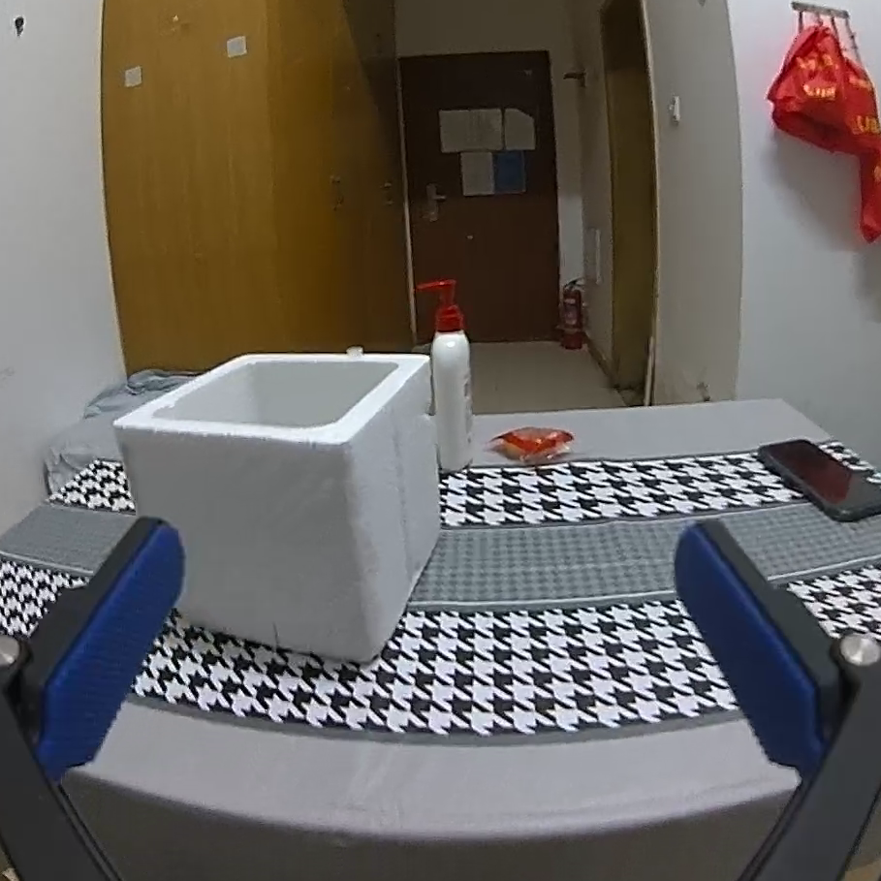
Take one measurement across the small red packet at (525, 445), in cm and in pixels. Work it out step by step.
Real size ≈ 8.9 cm
Endpoints: (491, 442), (568, 449)
Size in the image = √((568 − 491)² + (449 − 442)²) = 77 px
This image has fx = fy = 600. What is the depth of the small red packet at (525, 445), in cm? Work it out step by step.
Depth = focal length × real size / size in the image = 600 × 8.9 / 77 = 69.4 cm
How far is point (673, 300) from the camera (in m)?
2.035
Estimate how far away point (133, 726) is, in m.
0.280
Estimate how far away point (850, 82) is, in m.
1.128
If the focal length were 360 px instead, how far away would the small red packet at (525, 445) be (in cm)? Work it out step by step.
Depth = focal length × real size / size in the image = 360 × 8.9 / 77 = 41.6 cm
